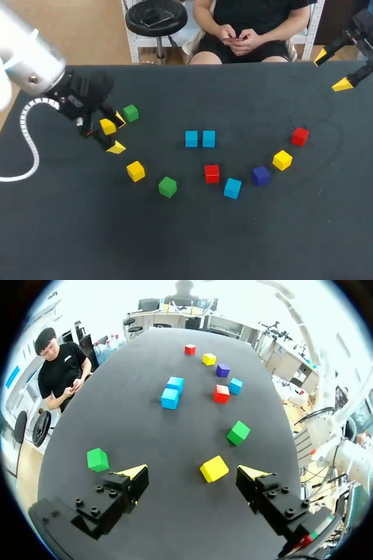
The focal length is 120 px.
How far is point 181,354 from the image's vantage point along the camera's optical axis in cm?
40.6

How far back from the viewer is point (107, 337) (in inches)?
59.27

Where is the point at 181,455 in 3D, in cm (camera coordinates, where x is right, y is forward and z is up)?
(-1.9, 20.8, -5.8)

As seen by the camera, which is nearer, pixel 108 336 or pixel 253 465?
pixel 253 465

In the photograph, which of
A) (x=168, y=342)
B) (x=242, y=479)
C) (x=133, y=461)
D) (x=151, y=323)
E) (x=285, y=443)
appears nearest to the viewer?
(x=242, y=479)

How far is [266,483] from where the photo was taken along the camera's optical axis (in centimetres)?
6.0

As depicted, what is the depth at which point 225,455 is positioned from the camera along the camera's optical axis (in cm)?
21.6

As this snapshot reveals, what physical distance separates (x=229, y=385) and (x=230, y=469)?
209 millimetres

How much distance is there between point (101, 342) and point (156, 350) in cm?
211.9

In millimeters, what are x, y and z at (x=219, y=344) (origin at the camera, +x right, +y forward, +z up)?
(141, 520, 392)

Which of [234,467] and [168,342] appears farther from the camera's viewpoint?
[168,342]

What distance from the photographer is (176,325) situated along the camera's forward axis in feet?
7.49

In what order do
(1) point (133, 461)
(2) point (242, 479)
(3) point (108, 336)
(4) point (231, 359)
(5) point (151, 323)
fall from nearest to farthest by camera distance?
(2) point (242, 479), (1) point (133, 461), (4) point (231, 359), (3) point (108, 336), (5) point (151, 323)

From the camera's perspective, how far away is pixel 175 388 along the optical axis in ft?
0.88

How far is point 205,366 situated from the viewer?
0.38m

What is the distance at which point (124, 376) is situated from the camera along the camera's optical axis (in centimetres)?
30.9

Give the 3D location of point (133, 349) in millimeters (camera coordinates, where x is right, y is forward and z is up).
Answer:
(-250, 415, 312)

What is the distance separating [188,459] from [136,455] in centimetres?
9.3

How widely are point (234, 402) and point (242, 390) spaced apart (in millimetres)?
69

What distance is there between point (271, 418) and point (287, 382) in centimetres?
204.9

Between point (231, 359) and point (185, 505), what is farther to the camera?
point (231, 359)

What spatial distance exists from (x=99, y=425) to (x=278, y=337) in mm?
2462

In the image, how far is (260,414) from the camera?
0.942ft
